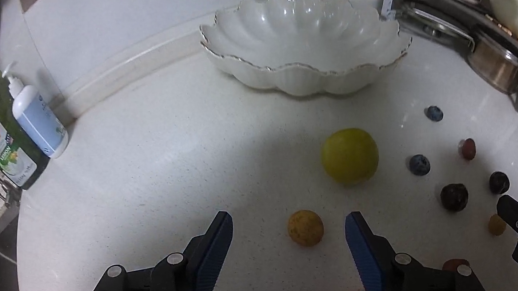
### To make the centring error on the yellow-green fruit seen at 350,151 worse, should the camera be rotated right or left?
left

### Which way should the yellow-green fruit seen at 350,151 slide to get closer to the centre of the photo, right or left?
left

